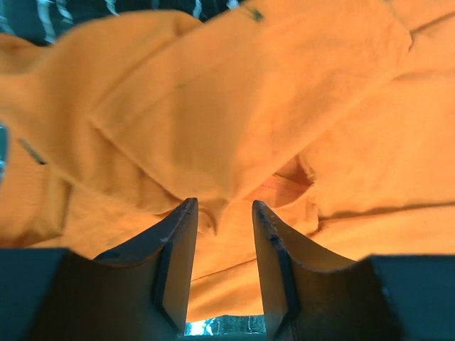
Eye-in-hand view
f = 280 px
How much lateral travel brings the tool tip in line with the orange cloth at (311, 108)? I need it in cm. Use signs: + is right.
+5.3
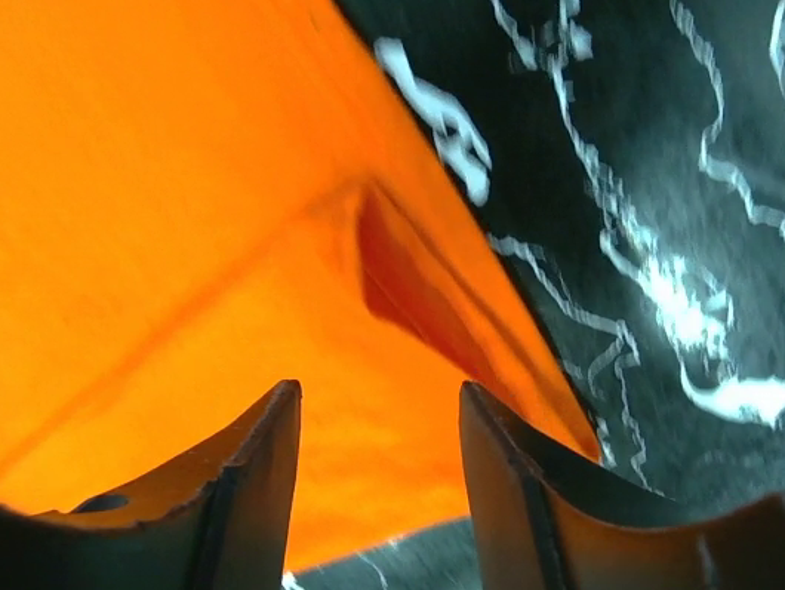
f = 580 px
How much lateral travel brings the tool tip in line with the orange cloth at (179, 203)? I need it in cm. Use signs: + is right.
-7.1
